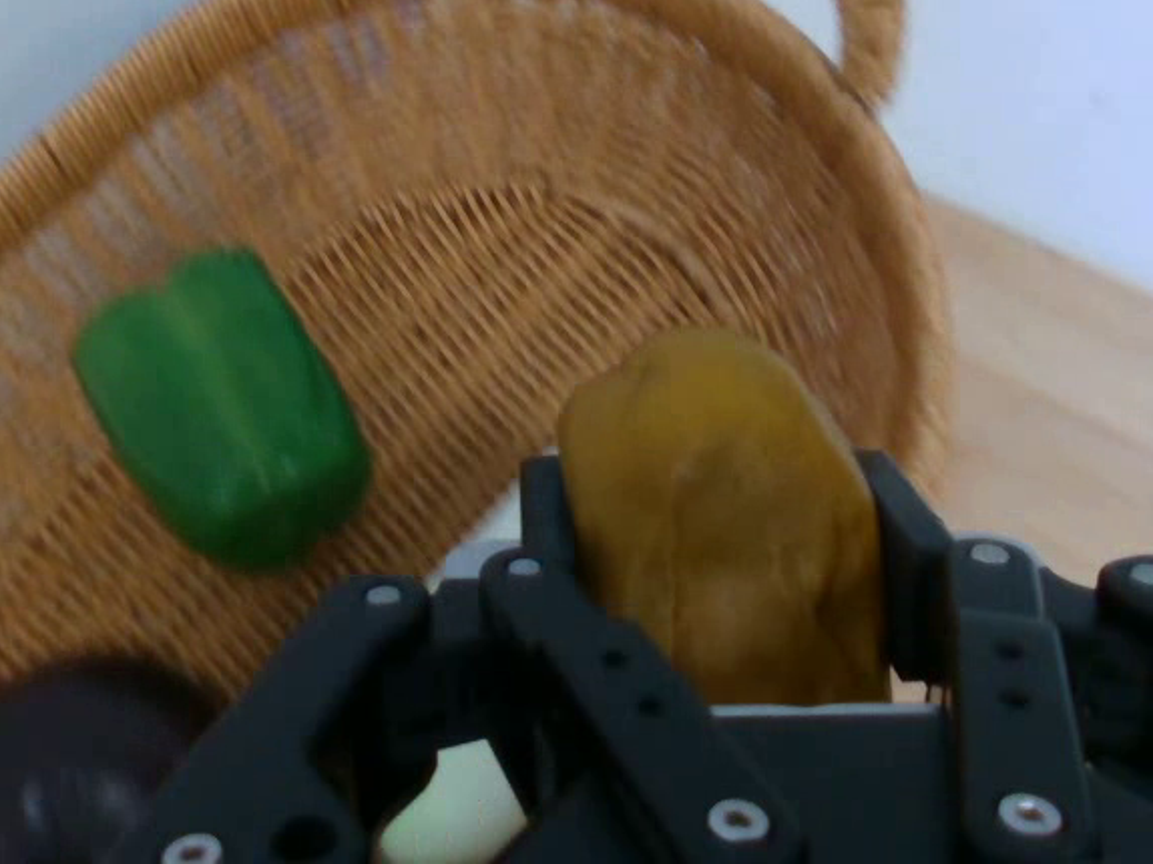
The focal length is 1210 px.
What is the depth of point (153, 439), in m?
0.32
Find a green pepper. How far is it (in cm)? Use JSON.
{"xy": [223, 402], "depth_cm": 31.7}
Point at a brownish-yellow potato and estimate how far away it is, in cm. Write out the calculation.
Location: (724, 503)
Edge pixels: (578, 529), (874, 507)
Size in the image = √((874 − 578)² + (529 − 507)²) = 297 px
Real size ≈ 4.0 cm
Depth = focal length × real size ÷ size in the image = 1210 × 4.0 ÷ 297 = 16.3 cm
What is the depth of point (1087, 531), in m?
0.33
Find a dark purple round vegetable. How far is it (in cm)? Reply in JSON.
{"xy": [59, 772], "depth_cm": 28.6}
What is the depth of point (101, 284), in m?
0.37
